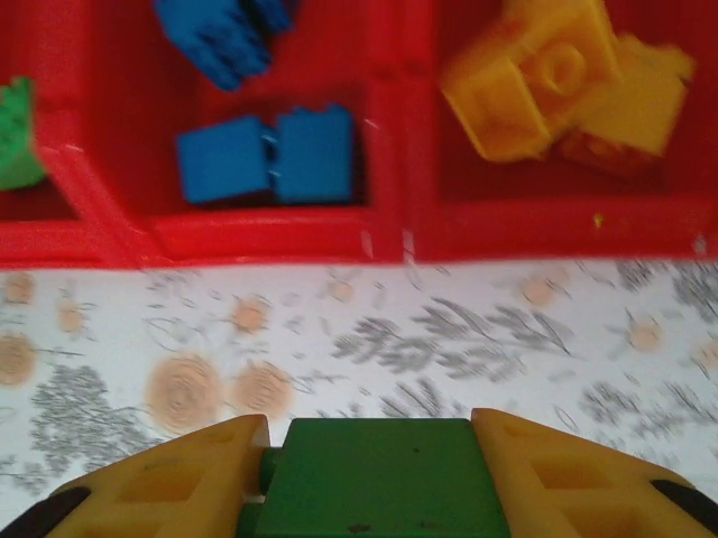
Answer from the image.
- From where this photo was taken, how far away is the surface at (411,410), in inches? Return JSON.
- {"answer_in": 8.0}
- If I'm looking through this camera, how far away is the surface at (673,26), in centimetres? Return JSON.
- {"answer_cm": 18.0}
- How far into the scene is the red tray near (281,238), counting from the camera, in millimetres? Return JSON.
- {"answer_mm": 178}
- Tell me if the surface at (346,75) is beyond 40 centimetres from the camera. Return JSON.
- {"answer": false}
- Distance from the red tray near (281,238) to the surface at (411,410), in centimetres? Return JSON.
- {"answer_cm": 9.9}
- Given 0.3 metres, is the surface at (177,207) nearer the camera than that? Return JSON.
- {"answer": true}
